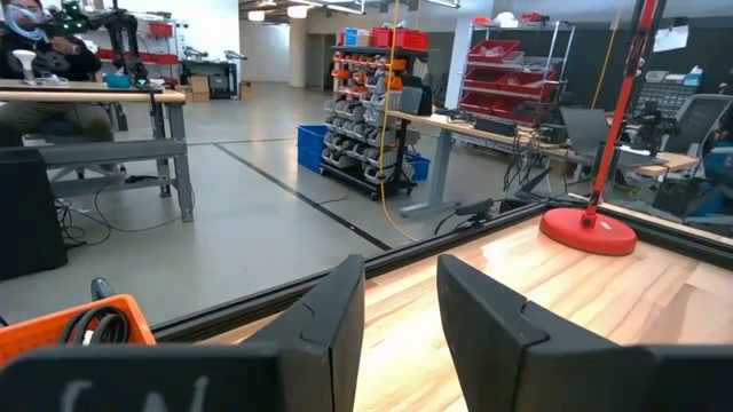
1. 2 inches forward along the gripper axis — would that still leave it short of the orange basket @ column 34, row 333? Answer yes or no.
Yes
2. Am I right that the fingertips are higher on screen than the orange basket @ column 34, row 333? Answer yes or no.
Yes.
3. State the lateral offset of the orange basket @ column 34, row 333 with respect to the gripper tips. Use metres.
From here, 0.23 metres left.
